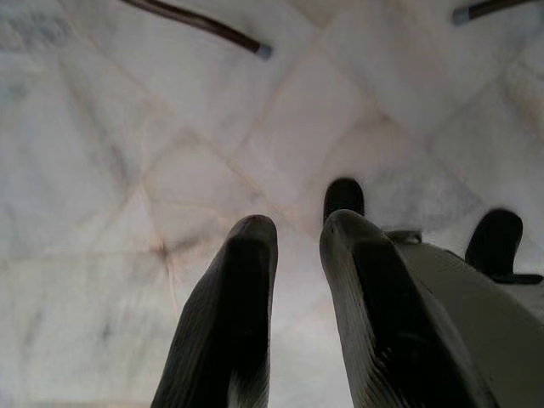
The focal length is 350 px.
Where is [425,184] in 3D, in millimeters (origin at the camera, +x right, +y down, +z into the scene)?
(282, -30, 641)

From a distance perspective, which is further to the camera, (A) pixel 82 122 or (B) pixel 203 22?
(A) pixel 82 122

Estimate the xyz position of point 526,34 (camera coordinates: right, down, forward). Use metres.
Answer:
(0.449, -0.295, 0.613)

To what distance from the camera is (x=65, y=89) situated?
759 mm

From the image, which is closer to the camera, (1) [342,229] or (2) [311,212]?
(1) [342,229]

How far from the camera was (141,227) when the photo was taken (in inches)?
28.35

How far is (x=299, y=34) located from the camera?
661 millimetres

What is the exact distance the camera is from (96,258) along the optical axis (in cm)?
74.1

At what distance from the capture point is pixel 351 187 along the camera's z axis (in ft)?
2.11

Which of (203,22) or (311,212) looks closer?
(203,22)

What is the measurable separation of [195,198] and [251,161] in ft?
0.45

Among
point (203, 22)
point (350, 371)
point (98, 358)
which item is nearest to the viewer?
point (350, 371)

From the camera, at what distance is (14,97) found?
2.602ft

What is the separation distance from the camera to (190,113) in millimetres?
698

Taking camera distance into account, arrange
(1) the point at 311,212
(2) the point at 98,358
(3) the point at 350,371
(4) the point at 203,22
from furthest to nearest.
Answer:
(2) the point at 98,358 → (1) the point at 311,212 → (4) the point at 203,22 → (3) the point at 350,371

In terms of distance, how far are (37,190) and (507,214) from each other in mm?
960

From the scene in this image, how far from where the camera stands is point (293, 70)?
66.6 cm

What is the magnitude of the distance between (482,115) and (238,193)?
18.66 inches

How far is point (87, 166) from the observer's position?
744 millimetres

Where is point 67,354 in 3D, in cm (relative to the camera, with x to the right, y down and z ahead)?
(-45.6, 34.2, 76.7)

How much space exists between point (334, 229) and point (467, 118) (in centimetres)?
65.8

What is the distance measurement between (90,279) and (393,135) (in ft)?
2.27

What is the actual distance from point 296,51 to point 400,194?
1.101 ft
